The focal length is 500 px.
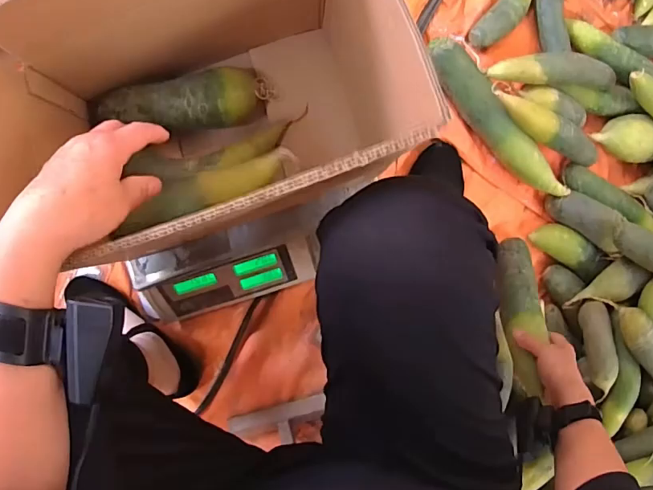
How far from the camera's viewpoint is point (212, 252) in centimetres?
59.8

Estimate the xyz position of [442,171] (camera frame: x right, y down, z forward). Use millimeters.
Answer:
(173, -107, 715)

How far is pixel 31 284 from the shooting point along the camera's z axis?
256mm

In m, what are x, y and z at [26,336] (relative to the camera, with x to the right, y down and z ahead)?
(-0.173, 0.059, 0.249)

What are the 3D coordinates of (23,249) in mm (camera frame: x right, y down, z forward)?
(-177, 6, 253)

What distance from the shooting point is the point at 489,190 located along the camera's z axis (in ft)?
2.429

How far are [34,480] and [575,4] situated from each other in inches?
38.97

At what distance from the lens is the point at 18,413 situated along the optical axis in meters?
0.247

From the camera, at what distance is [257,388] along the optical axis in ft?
2.467

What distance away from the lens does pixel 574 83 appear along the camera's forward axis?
710 millimetres

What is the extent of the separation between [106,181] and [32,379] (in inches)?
5.36

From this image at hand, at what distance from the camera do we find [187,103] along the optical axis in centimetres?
51.1

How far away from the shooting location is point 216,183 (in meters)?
0.489

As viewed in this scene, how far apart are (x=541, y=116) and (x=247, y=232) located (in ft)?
1.449

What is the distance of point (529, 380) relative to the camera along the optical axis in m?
0.586
